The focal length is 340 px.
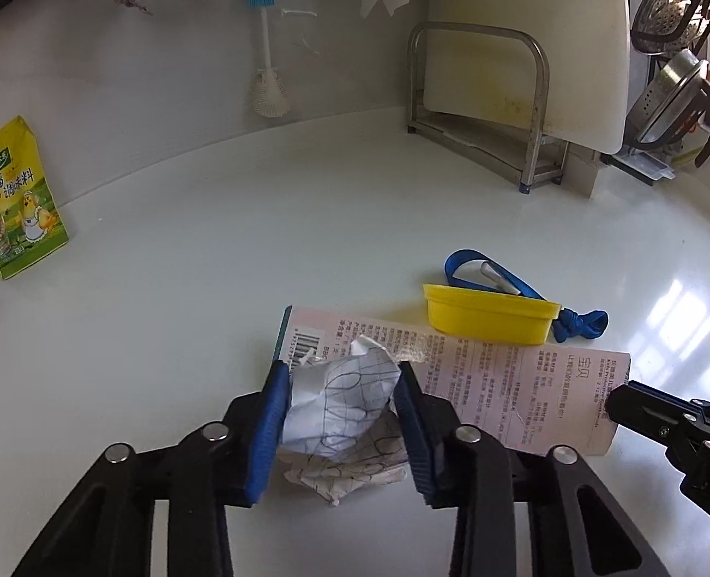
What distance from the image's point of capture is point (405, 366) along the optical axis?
11.4cm

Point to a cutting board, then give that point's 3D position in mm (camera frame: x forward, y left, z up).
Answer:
(522, 68), at (242, -164, 211)

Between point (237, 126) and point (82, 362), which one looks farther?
point (237, 126)

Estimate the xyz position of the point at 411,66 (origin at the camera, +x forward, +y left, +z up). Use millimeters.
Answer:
(374, -80, 298)

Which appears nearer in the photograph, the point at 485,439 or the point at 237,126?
the point at 485,439

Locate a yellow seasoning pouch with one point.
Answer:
(17, 204)

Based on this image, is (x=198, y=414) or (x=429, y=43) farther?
(x=429, y=43)

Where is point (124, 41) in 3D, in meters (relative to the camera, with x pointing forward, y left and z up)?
(0.215, 0.241, 0.263)

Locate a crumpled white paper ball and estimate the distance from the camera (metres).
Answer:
[342,412], 0.104 metres

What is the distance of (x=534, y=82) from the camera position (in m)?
0.24

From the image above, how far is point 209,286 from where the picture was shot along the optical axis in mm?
223

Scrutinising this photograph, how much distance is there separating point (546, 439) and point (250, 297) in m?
0.19

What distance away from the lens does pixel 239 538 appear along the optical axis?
0.11 metres

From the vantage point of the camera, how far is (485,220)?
274 mm

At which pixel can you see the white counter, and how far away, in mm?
(233,248), 256 mm

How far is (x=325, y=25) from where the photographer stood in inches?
12.16

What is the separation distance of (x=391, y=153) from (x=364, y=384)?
13.65 inches

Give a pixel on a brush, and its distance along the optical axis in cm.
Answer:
(270, 95), 33.4 cm

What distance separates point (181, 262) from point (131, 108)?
20.9 centimetres

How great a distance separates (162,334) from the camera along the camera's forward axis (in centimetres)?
19.1

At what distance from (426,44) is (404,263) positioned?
323 millimetres

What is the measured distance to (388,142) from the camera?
42.0 centimetres
